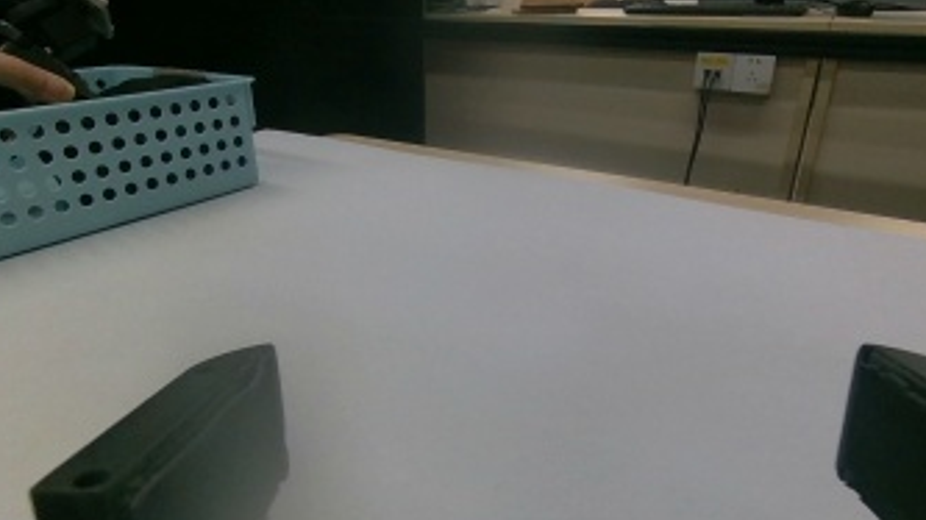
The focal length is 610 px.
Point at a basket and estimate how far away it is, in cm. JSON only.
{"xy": [87, 154], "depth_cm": 38.2}
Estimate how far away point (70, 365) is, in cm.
26.5
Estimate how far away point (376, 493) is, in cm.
19.7
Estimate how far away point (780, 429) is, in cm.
22.1
